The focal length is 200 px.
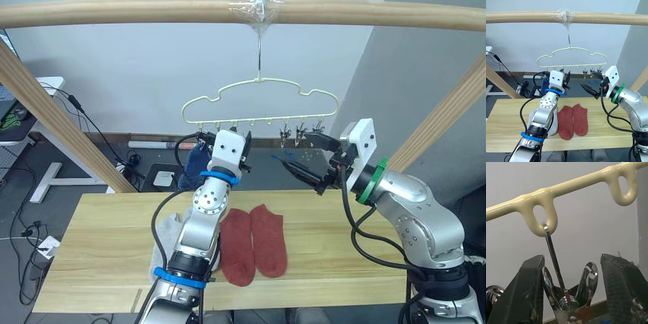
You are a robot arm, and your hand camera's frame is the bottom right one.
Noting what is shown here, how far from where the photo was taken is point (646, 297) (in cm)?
6.7

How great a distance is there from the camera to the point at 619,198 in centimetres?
12.2

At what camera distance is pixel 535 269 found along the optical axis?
0.085 metres

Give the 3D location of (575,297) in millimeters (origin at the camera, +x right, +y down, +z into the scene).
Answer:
(4, 29, 105)

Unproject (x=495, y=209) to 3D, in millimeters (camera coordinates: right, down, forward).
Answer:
(-36, -17, 97)

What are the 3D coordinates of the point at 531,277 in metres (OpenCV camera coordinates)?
(-0.014, 0.014, 0.078)

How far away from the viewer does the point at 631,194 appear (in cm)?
12.8

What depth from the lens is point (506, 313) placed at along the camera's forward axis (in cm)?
6.2

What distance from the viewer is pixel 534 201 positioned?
0.098 m

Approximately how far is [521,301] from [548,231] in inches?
2.06

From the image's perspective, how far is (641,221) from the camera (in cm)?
85.1

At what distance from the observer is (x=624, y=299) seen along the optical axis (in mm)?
72

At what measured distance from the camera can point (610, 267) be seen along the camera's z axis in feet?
0.294
